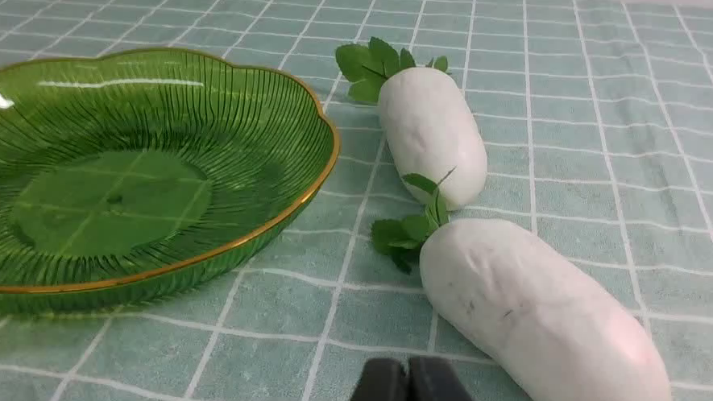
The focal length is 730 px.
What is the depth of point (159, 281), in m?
0.312
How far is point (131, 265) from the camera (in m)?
0.368
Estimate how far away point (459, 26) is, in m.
0.701
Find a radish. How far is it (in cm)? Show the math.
Position in the image: (516, 297)
Endpoints: (488, 355), (573, 265)
Size in pixels = sqrt((573 - 488)^2 + (355 - 265)^2) = 124 px
Real size ≈ 5.0 cm
Depth = focal length * real size / size in pixels = 730 * 5.0 / 124 = 29.4 cm
